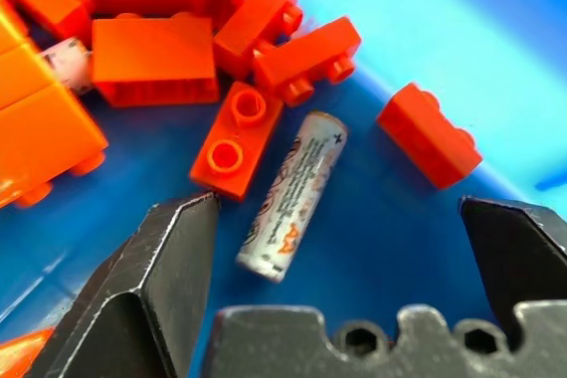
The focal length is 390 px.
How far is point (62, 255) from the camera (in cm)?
10.6
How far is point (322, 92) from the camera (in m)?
0.128
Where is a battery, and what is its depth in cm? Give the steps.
Location: (292, 196)
Endpoints: (257, 273), (332, 117)
Span in the image = sqrt((332 - 257)^2 + (273 - 117)^2) = 173 px
Physical span ≈ 5.1 cm
Distance from the camera = focal length * physical span / span in the image = 390 * 5.1 / 173 = 11.5 cm
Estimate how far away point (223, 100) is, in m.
0.125
